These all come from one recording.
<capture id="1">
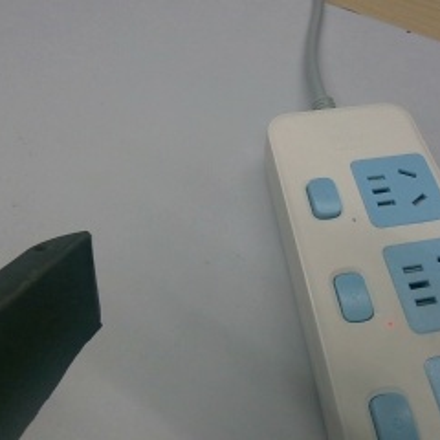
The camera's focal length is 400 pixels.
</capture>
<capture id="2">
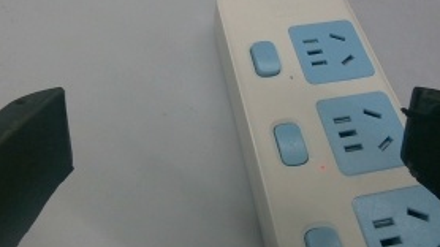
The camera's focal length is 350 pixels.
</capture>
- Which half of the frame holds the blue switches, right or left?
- Right.
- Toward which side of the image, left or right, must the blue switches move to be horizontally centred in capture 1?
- Left.
